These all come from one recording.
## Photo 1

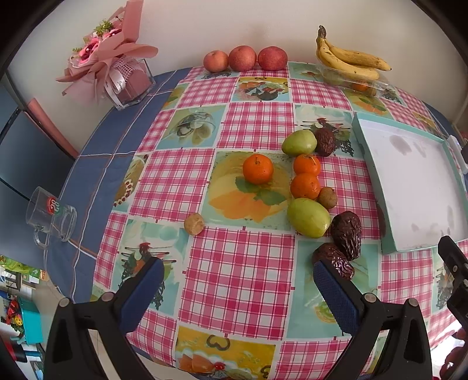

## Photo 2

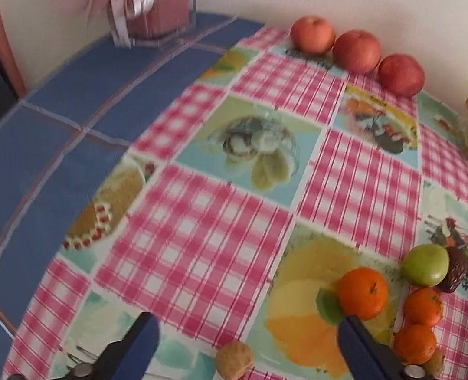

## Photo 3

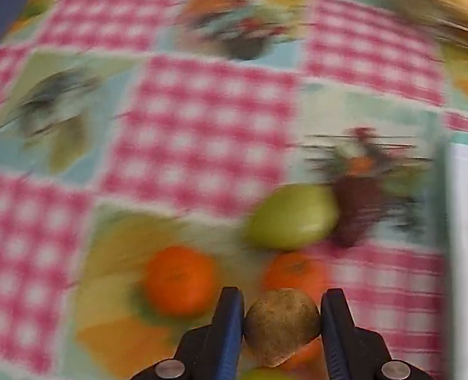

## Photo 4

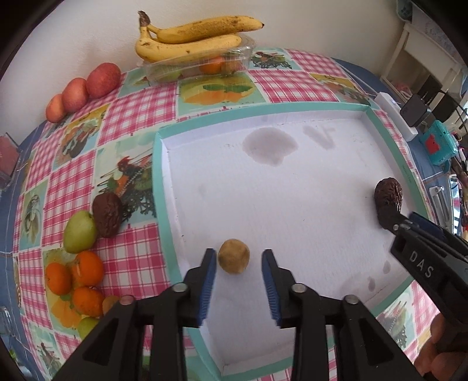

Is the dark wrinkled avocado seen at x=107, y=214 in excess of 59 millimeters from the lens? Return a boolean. True
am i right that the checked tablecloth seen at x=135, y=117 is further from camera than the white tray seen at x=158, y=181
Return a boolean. True
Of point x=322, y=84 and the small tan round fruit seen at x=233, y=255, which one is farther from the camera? Point x=322, y=84.
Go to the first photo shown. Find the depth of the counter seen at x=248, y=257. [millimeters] 198 millimeters.
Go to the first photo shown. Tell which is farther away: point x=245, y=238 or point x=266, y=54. Point x=266, y=54.
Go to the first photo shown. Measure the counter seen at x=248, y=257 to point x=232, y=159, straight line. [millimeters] 140 millimeters.
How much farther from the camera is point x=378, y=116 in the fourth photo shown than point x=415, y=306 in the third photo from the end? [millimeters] 59 millimeters.
